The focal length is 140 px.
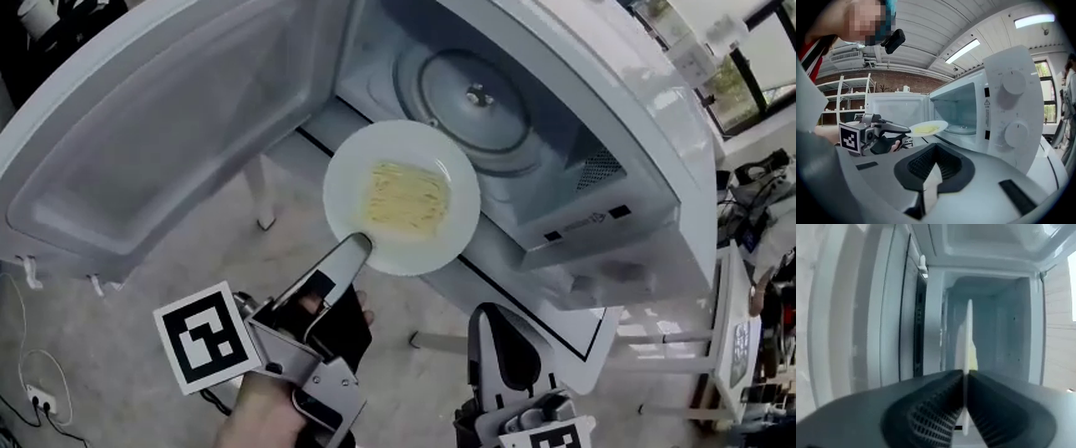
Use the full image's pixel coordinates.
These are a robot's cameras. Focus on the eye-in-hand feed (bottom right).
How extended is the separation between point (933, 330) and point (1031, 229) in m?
0.184

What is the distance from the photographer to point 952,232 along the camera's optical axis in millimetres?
132

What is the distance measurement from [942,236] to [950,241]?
0.054 feet

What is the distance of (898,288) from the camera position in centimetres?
16.3

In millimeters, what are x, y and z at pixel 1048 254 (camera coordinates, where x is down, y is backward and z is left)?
(-105, -129, -152)

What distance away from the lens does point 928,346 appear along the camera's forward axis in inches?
8.26

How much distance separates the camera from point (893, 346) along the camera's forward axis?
0.170 metres

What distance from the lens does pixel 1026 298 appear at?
0.201 metres

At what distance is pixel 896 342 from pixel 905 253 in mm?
114

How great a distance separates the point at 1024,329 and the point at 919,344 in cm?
18.0

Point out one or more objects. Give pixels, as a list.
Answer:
- plate [968, 331]

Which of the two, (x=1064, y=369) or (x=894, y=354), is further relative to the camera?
(x=1064, y=369)

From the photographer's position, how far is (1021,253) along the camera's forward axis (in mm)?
145

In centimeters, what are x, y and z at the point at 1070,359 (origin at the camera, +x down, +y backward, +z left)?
(46.0, -150.7, -188.3)

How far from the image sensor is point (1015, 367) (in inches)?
9.97

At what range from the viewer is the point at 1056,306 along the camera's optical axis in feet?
5.591

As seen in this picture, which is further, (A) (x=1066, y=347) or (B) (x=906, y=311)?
(A) (x=1066, y=347)

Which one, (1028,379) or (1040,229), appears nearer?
(1040,229)
